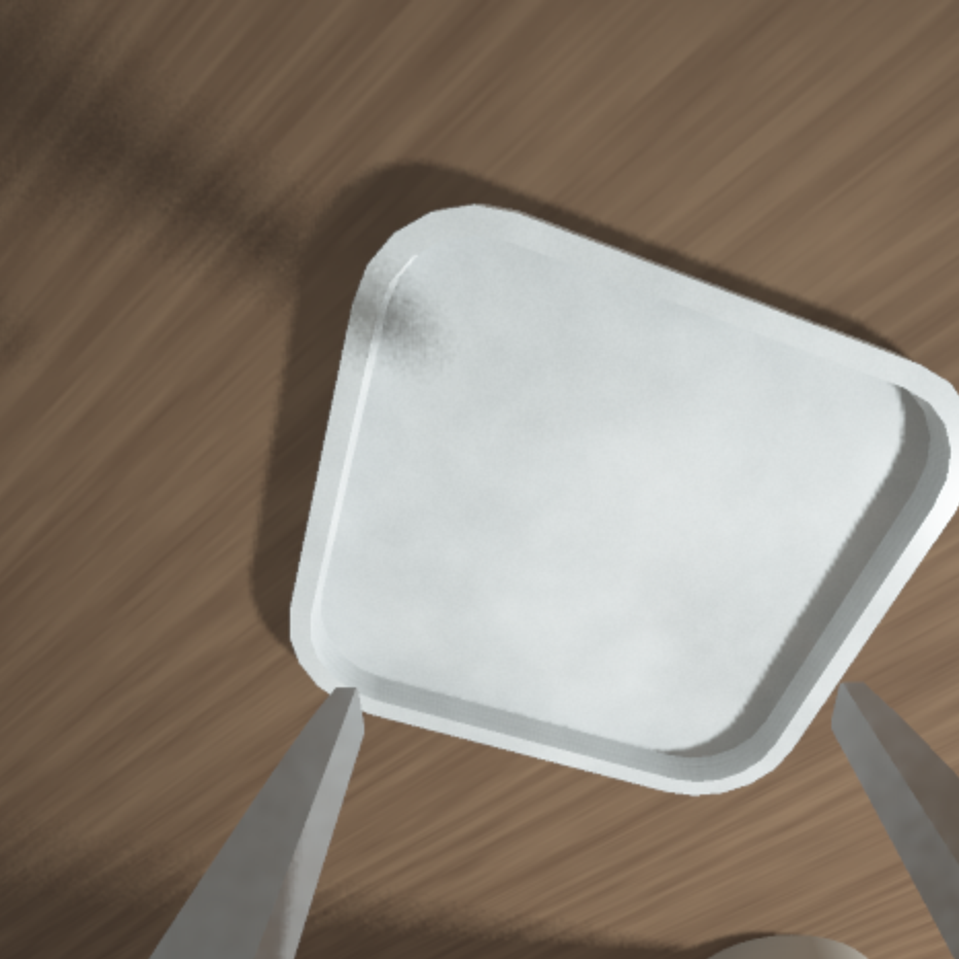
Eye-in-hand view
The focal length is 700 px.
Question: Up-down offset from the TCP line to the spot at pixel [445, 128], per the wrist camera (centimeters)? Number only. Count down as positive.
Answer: -9.7

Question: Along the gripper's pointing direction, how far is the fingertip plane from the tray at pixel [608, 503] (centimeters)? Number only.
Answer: 8.8

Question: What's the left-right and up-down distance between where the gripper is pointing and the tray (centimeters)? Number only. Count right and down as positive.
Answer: 1.0, -0.3

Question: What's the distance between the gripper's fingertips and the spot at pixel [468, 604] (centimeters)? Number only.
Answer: 10.0

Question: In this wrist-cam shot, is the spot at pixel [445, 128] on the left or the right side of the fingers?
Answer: left

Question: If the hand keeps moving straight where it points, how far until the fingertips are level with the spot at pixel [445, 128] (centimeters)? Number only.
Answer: 9.0

